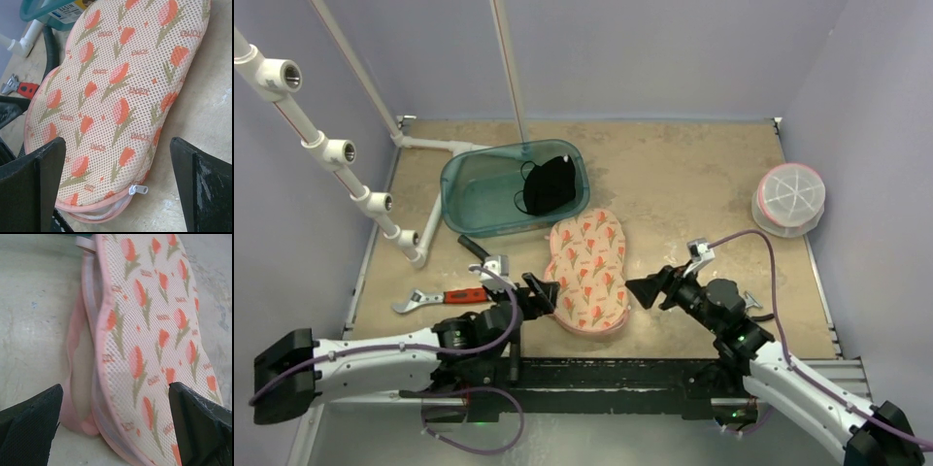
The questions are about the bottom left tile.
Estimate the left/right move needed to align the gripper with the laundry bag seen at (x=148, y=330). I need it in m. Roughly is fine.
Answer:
0.03 to the right
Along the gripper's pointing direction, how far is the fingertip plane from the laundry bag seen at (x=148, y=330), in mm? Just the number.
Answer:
77
